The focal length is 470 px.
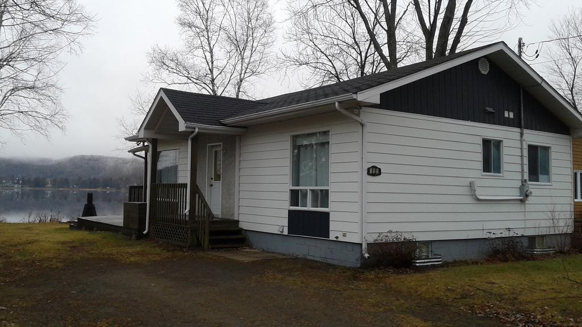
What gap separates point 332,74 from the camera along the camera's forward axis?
25625mm

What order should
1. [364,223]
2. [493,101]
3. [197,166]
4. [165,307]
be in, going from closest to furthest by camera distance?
1. [165,307]
2. [364,223]
3. [493,101]
4. [197,166]

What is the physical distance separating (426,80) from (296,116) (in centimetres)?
286

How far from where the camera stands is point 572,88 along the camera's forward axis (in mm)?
30234

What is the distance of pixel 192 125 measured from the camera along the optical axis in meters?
10.9

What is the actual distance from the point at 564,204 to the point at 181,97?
10545mm

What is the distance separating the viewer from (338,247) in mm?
9195

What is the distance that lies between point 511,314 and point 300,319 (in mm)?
2652

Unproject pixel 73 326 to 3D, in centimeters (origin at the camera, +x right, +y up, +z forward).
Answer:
(-242, -182, 525)

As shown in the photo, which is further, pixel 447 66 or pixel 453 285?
pixel 447 66

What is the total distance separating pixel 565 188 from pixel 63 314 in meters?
12.4

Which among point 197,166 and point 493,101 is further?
point 197,166

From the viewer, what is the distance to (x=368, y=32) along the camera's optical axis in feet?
77.8

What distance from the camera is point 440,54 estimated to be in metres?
21.0

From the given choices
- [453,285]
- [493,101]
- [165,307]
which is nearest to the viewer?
[165,307]

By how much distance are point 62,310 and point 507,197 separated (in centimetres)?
960

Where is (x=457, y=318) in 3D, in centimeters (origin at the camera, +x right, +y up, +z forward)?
(207, -193, 587)

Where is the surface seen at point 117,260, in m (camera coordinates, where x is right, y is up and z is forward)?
(-3.63, -2.03, 9.86)

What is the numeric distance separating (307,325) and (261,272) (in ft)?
10.2

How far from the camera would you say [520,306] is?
6176 millimetres

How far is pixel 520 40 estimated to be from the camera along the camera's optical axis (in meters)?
23.6

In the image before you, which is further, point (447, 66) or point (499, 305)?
point (447, 66)

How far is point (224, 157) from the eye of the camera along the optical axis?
12.6 m
